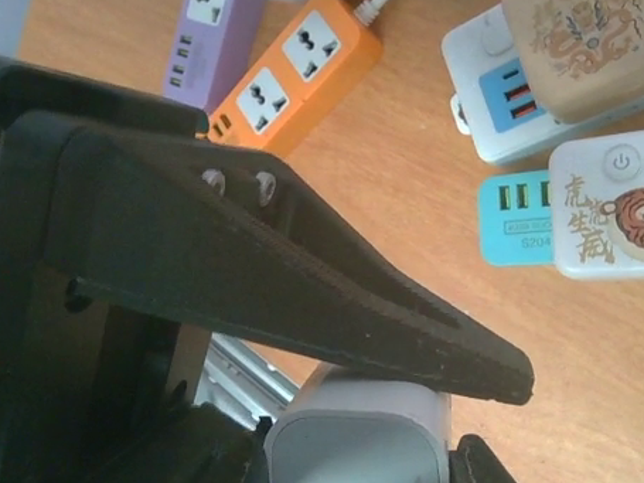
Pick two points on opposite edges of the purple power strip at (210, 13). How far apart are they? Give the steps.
Actual span ≈ 5.9 cm
Endpoints: (181, 7), (258, 25)
Span in pixels = sqrt((258 - 181)^2 + (25 - 7)^2) = 79 px
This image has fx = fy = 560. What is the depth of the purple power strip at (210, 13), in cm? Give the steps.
Distance from the camera = focal length * actual span / span in pixels = 560 * 5.9 / 79 = 41.8 cm
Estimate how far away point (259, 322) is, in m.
0.09
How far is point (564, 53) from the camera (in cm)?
22.3
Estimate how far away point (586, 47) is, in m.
0.22
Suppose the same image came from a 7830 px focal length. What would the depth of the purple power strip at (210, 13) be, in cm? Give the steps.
Distance from the camera = focal length * actual span / span in pixels = 7830 * 5.9 / 79 = 584.8 cm
